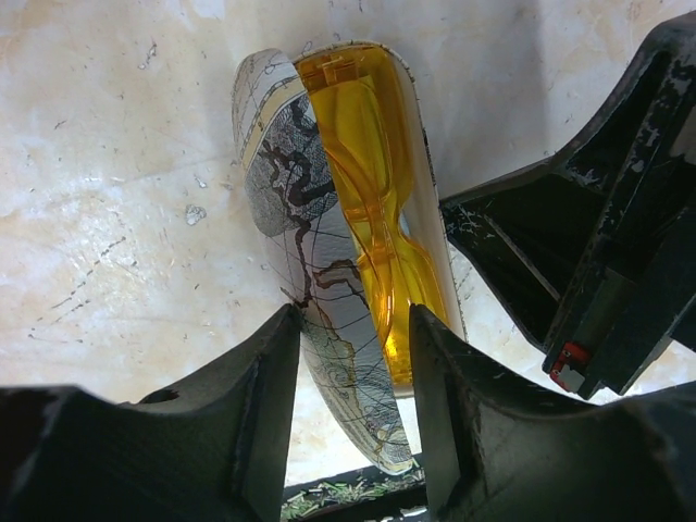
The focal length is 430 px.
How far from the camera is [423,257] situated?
0.586 ft

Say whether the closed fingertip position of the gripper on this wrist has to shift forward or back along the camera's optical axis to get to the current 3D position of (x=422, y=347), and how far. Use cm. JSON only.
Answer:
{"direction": "back", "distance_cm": 2.4}

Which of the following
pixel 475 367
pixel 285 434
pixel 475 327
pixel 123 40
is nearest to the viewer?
pixel 475 367

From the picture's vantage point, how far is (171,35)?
0.537 ft

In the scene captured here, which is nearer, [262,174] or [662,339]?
[662,339]

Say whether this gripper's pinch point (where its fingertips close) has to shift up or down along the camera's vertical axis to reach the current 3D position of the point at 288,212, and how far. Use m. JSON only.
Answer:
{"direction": "up", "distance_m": 0.033}

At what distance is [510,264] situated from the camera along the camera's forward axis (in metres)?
0.16

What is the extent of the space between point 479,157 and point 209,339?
15.5 centimetres

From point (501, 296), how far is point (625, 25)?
0.13 m

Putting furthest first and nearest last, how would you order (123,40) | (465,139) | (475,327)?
(475,327) → (465,139) → (123,40)

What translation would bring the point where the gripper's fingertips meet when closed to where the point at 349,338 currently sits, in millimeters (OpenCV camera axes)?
(-2, 5, -18)

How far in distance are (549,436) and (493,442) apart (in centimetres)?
1.6

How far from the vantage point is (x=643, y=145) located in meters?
0.09

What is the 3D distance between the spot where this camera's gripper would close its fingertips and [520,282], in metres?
0.06

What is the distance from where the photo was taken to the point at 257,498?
8.8 centimetres

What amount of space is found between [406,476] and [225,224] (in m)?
0.20

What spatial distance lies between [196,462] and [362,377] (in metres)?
0.08

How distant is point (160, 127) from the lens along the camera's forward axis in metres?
0.17

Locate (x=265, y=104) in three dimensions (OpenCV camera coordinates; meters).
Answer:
(-0.024, -0.044, 0.118)

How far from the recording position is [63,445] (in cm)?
3.6

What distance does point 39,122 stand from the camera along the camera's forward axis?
168 millimetres

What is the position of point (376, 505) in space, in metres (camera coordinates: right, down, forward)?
(0.015, 0.156, 0.270)

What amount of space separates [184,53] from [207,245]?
0.08m

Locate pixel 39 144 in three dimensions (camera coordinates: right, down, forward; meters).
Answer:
(-0.127, -0.048, 0.170)

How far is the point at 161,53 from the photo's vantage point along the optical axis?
165mm

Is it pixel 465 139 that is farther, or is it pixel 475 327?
pixel 475 327

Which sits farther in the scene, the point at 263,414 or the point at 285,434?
the point at 285,434
